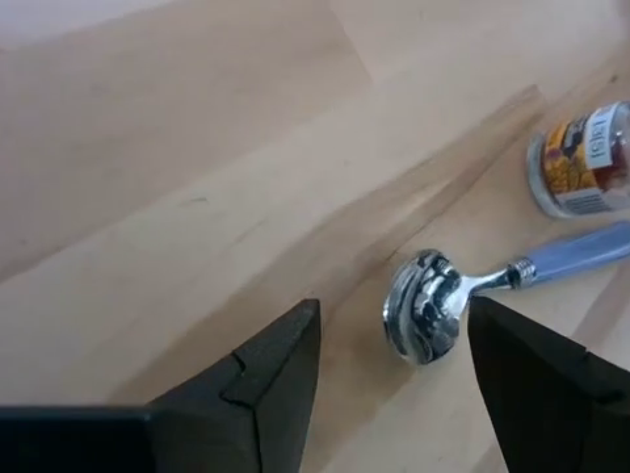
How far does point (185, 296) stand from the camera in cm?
11.4

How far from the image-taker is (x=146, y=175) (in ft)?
0.373

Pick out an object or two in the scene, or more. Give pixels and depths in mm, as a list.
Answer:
- jar (624, 139): 142 mm

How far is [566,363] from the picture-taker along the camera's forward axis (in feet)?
0.216

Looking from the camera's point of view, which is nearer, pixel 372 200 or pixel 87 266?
pixel 87 266

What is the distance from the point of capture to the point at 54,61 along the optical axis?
108mm

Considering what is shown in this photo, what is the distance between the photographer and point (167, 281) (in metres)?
0.113

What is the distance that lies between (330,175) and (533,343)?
0.081 m

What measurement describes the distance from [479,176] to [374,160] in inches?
1.92

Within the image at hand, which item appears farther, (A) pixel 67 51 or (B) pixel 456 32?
(B) pixel 456 32

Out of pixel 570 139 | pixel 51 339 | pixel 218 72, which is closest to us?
pixel 51 339

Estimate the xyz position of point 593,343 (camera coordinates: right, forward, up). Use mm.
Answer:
(127, 180, -49)

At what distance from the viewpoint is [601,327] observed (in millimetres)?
184

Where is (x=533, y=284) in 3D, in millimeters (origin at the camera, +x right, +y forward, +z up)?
(88, 162, -19)

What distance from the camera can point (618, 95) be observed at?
213mm

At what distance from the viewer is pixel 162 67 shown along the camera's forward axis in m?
0.118

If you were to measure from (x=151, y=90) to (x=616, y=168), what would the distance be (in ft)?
0.515

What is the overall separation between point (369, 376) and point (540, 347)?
69 millimetres
